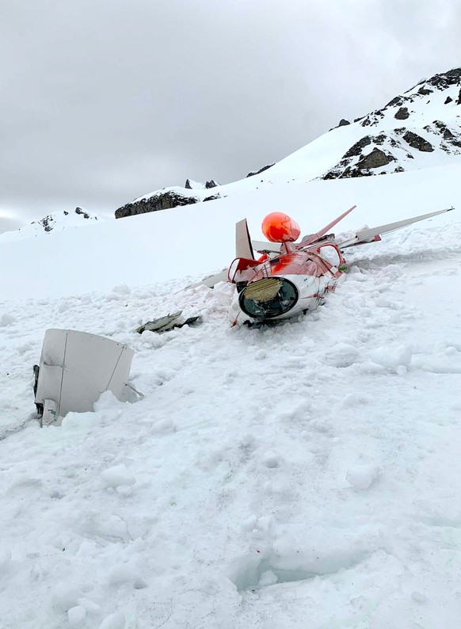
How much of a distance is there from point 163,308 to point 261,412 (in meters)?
4.31

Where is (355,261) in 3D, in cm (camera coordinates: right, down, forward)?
(261, -110, 798)

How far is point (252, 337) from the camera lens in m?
5.18

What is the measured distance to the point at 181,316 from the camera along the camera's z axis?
20.6 ft

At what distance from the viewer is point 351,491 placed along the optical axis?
2312 millimetres

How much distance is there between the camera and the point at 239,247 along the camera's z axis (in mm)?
6414

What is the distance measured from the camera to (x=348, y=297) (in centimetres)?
591

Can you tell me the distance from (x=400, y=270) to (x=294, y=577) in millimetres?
5936

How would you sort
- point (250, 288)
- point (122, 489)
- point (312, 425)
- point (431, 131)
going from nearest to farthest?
point (122, 489) < point (312, 425) < point (250, 288) < point (431, 131)

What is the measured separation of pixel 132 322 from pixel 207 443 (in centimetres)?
395

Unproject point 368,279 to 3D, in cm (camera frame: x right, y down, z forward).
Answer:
(248, -63, 686)

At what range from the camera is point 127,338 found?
219 inches

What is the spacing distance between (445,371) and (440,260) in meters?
4.45

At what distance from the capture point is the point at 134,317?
678cm

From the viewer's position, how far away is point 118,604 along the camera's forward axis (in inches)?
68.1

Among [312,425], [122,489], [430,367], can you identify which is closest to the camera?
[122,489]

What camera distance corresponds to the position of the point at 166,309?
7098 millimetres

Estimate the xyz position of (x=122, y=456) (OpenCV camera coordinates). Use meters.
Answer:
(-0.79, 1.04, 2.79)

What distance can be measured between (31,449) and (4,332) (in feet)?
14.2

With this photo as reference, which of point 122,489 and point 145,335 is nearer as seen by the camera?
point 122,489

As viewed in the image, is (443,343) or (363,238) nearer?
(443,343)

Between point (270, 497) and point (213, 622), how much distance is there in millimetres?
773
